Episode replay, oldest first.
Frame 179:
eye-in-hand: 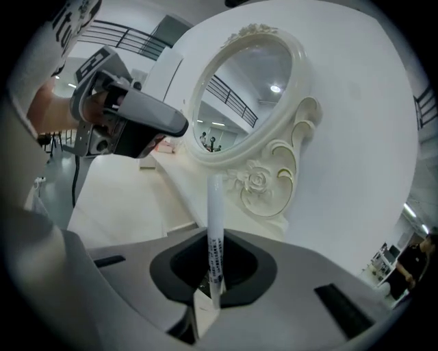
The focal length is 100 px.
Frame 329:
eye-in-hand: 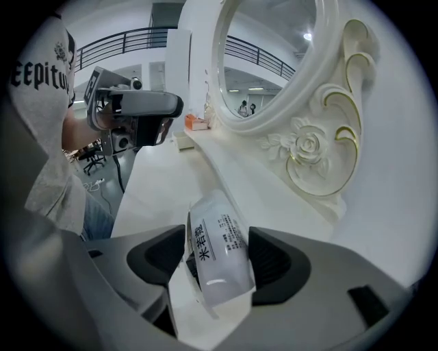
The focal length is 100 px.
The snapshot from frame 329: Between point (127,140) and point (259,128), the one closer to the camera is point (127,140).
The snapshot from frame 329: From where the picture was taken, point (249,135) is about 26.3 centimetres away.
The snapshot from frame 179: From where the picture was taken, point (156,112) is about 8.4 centimetres away.
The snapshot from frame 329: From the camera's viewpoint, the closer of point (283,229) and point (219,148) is point (283,229).
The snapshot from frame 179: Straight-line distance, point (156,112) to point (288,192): 24.3 centimetres.
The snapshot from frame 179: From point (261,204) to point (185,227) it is 16.8 centimetres.
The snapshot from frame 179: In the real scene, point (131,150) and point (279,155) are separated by 26.4 centimetres, point to point.
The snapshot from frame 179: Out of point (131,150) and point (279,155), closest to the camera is point (131,150).
